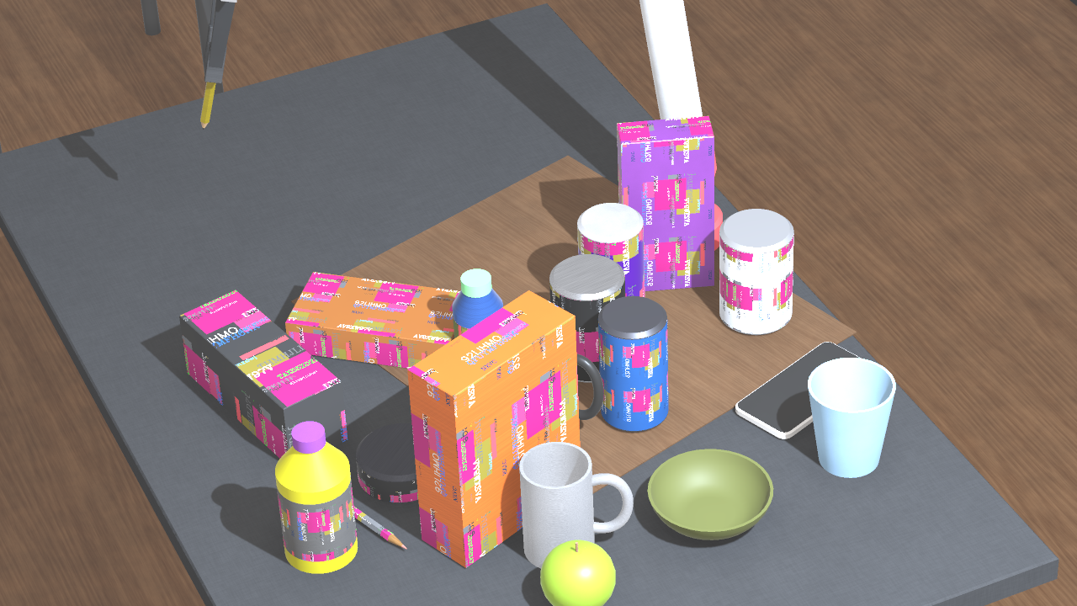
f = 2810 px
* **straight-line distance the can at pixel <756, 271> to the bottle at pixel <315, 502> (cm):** 53
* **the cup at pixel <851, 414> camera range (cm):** 260
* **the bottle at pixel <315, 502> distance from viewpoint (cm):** 254
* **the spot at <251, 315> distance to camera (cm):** 278
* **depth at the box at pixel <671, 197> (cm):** 284
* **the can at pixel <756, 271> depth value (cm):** 279
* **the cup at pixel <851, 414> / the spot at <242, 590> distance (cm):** 58
